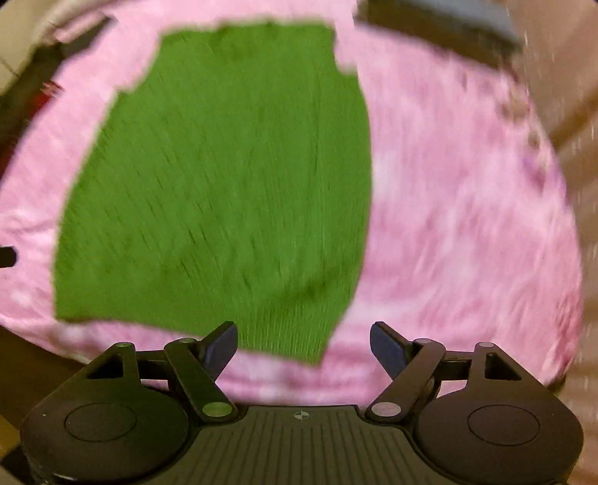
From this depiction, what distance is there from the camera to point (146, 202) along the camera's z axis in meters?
0.310

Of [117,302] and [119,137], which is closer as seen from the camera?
[117,302]

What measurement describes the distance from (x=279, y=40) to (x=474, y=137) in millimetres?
348

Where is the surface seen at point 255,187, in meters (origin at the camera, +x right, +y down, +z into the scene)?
(-0.047, -0.061, 0.311)

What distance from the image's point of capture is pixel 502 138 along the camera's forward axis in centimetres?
33.5

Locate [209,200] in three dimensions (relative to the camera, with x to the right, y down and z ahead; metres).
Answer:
(-0.099, -0.048, 0.307)

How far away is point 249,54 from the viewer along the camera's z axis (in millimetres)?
395

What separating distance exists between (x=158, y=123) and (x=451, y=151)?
0.404 metres

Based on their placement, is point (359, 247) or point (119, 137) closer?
point (359, 247)

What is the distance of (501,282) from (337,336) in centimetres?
20.4

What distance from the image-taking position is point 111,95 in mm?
392

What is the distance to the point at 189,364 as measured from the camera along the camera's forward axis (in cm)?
7.7

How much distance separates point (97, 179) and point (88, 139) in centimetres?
11.0

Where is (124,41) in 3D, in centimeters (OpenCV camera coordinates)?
(-39.7, -46.7, 44.6)

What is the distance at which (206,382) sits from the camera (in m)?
0.069

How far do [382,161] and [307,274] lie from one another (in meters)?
0.164

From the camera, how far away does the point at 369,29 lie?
42.1 cm

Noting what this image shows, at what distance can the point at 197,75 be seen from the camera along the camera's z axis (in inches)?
15.13

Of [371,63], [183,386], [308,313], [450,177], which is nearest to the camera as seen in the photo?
[183,386]

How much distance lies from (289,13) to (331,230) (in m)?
0.487

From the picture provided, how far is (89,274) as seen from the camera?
0.279 m

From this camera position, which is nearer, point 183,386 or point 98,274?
point 183,386

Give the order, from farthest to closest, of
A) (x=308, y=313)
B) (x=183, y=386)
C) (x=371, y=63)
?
(x=371, y=63)
(x=308, y=313)
(x=183, y=386)
